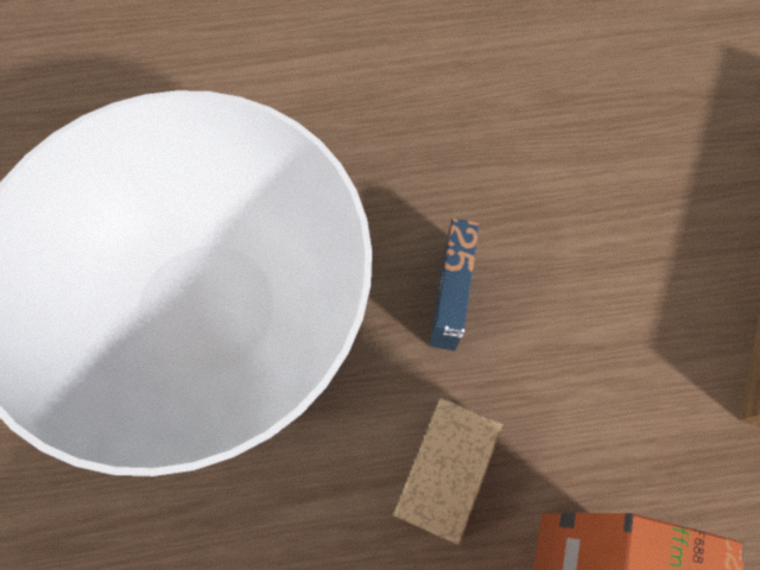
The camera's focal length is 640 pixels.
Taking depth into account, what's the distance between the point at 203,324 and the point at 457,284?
0.143 m
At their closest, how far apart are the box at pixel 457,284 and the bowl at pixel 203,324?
0.039 m
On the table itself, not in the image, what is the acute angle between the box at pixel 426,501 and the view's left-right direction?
67 deg
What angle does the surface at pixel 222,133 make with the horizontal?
70 deg
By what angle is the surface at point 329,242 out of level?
57 deg
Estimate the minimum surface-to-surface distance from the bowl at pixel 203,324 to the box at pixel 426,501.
0.056 m
